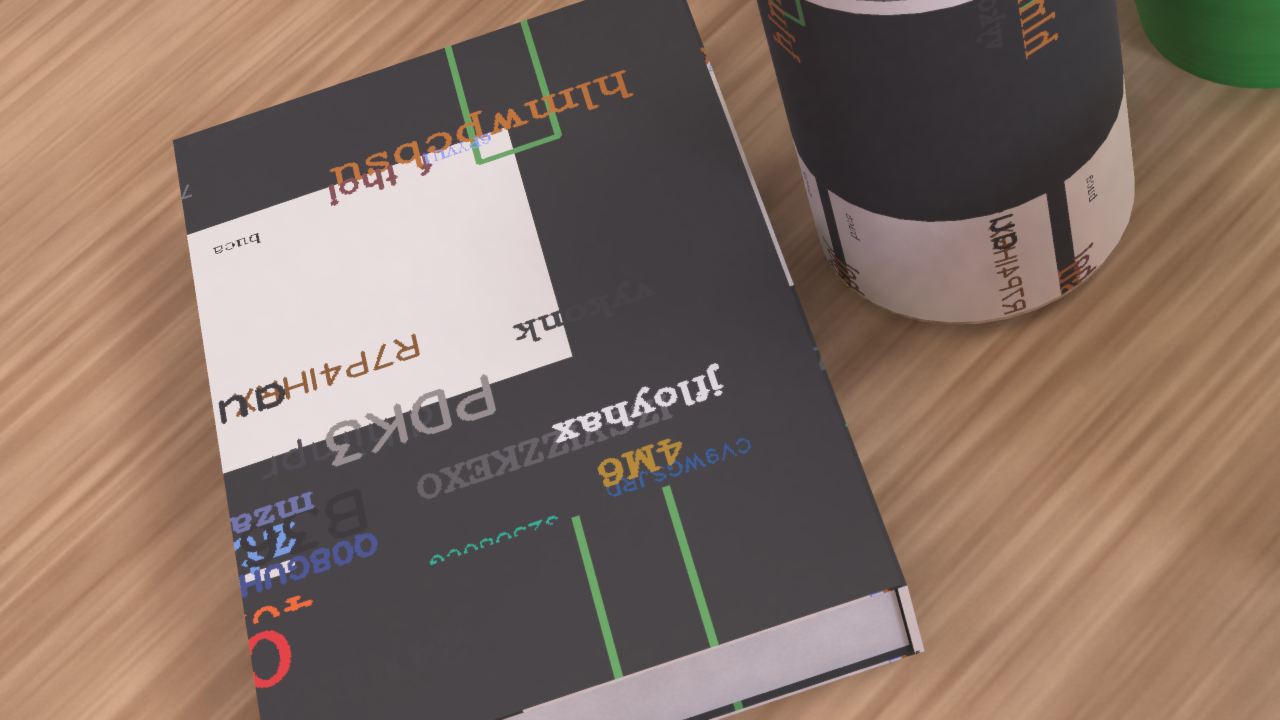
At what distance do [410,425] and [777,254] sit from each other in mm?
90

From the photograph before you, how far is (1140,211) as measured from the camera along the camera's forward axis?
556 mm

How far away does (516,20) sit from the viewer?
2.114 ft

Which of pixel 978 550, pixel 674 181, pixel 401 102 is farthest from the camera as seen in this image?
pixel 401 102

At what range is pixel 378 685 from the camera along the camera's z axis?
0.491 meters

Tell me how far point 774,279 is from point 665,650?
0.095 m

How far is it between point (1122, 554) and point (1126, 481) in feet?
0.060

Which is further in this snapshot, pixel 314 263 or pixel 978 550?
pixel 314 263

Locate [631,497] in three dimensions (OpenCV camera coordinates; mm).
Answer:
(-2, 29, 506)

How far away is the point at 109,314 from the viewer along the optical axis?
0.611 meters

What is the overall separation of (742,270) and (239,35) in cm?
19.8

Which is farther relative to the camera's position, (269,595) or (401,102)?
(401,102)

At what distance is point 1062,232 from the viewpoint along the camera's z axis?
52.5 cm

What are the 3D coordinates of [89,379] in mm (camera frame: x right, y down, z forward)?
(-137, 5, 599)

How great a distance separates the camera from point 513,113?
58.4 cm

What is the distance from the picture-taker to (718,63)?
0.617 metres

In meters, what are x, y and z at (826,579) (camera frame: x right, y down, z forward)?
(0.037, 0.044, 0.482)

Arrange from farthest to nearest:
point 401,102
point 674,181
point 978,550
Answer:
1. point 401,102
2. point 674,181
3. point 978,550

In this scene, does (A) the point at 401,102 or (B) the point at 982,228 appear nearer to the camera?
(B) the point at 982,228

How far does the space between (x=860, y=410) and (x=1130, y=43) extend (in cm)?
12.3

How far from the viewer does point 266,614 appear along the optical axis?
0.509 metres

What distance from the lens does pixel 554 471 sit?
515mm

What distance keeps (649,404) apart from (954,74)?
3.86 inches
